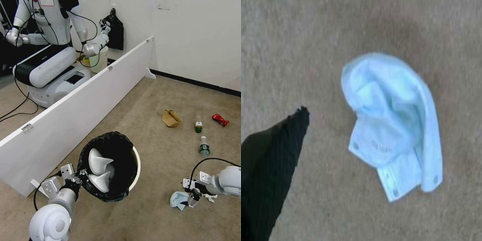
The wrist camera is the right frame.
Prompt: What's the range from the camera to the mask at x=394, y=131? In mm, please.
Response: Looks like 222 mm.

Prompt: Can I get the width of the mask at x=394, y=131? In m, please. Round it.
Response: Just about 0.09 m.

